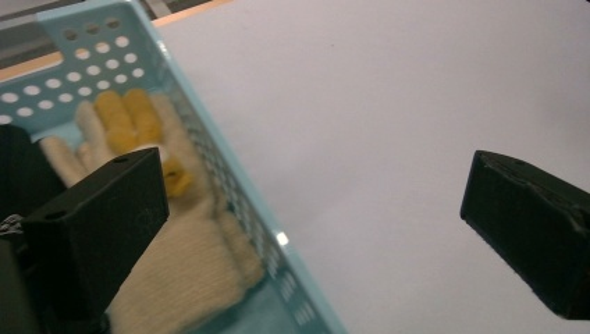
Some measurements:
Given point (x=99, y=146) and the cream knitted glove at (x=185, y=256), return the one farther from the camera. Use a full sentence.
Measured from the camera, the farther of point (x=99, y=146) and the cream knitted glove at (x=185, y=256) is point (x=99, y=146).
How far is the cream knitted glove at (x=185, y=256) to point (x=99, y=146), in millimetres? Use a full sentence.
As the crow flies, the cream knitted glove at (x=185, y=256) to point (x=99, y=146) is 101 millimetres.
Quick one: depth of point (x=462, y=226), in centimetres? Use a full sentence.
The estimated depth of point (x=462, y=226) from the camera is 23.3 centimetres.
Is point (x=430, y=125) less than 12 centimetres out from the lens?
No
